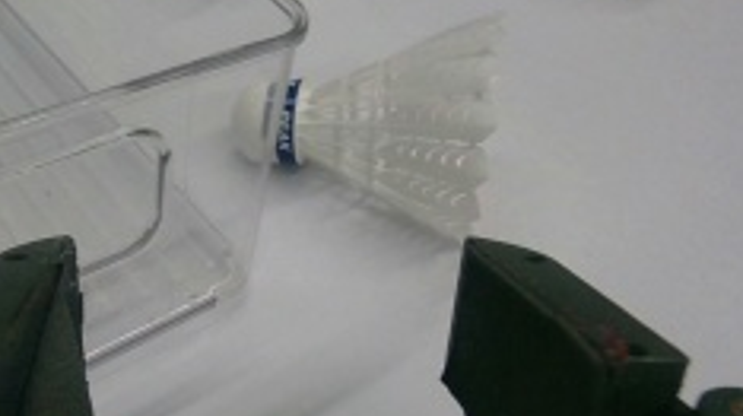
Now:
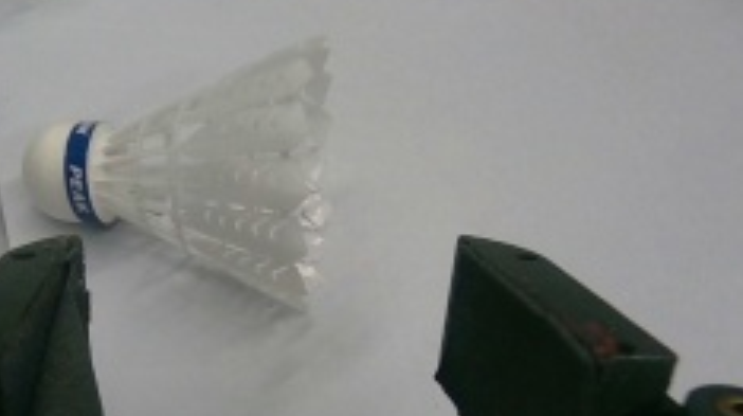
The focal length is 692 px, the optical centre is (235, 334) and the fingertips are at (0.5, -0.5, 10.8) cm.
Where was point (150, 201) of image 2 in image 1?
[348, 140]
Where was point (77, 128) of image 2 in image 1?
[287, 80]
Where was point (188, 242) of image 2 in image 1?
[375, 178]
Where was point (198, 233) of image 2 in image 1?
[385, 170]
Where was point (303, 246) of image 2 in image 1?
[485, 173]
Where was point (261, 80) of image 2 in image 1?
[449, 43]
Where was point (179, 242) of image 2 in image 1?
[365, 179]
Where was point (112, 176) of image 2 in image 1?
[314, 120]
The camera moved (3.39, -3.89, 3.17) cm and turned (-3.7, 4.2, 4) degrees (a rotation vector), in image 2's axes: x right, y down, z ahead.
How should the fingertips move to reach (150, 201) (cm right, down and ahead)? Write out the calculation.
In image 1: (348, 140)
Lens distortion: small
Corrected for the turn = (348, 140) rotated by (3.7, -4.2, -4) degrees = (283, 87)
Parallax in x = 283 - 150 = 133 px
Pixels from centre = 283 - 235 = 48 px
Depth = (focal length × move right - pixels from centre × move ahead) / parallax = (692 × 3.39 - 48 × 3.17) / 133 = (2345.88 - 152.16) / 133 = 2193.72 / 133 = 16.5 cm
Right of the camera = (x - centre x) × depth / focal length = (150 - 235) × 16.5 / 692 = -2.0 cm
Down from the camera = (y - centre y) × depth / focal length = (201 - 334) × 16.5 / 692 = -3.2 cm
From the fingertips = (right, down, depth) - fingertips = (-2.0, -3.2, 16.5) - (0.5, -0.5, 10.8) = (-2.5, -2.7, 5.7) cm
Between the fingers? no
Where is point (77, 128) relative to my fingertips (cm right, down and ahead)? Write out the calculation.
In image 1: (287, 80)
Lens distortion: small
Corrected for the turn = (287, 80) rotated by (3.7, -4.2, -4) degrees = (217, 27)
Parallax in x = 217 - 77 = 140 px
Pixels from centre = 217 - 235 = -18 px
Depth = (focal length × move right - pixels from centre × move ahead) / parallax = (692 × 3.39 - (-18) × 3.17) / 140 = (2345.88 - (-57.06)) / 140 = 2402.94 / 140 = 17.2 cm
Right of the camera = (x - centre x) × depth / focal length = (77 - 235) × 17.2 / 692 = -3.9 cm
Down from the camera = (y - centre y) × depth / focal length = (128 - 334) × 17.2 / 692 = -5.1 cm
From the fingertips = (right, down, depth) - fingertips = (-3.9, -5.1, 17.2) - (0.5, -0.5, 10.8) = (-4.4, -4.6, 6.4) cm
Between the fingers? no
